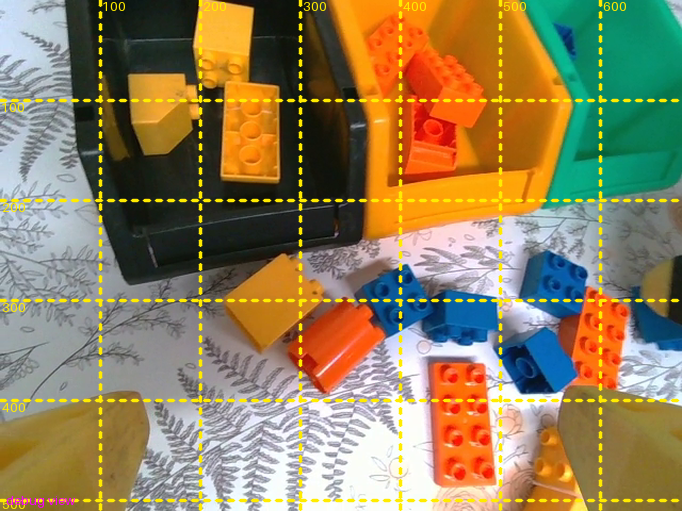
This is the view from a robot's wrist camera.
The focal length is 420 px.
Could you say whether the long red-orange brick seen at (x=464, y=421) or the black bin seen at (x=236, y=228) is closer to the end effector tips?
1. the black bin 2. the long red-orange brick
1.
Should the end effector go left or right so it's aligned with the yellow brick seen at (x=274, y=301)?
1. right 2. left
2.
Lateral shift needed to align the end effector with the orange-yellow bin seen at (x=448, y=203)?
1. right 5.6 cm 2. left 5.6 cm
1.
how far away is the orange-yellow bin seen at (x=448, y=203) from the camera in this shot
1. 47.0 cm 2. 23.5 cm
2.
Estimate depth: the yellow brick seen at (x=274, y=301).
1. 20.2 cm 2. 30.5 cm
1.
